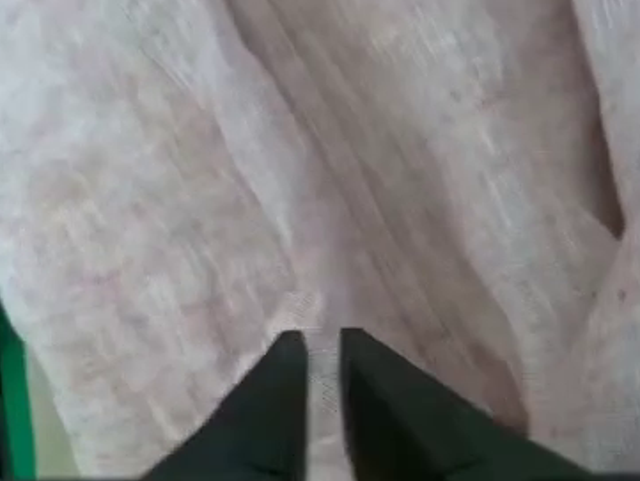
How far away does the spot at pixel [392, 31] sit from the point where this was shot? (Unit: cm)

The spot at pixel [392, 31] sits about 16.7 cm away.

how far apart the spot at pixel [263, 442] and the spot at pixel [114, 258]
(Unit: cm)

~13.9 cm

What's the depth of the spot at pixel [199, 236] in this frame? (Unit: cm)

Roughly 18.0 cm from the viewpoint.

What's the camera depth reading for the spot at pixel [114, 258]? (Unit: cm)

It's 18.7 cm away.

Out of the spot at pixel [190, 316] and the spot at pixel [263, 442], which one is the farther away?

The spot at pixel [190, 316] is deeper.

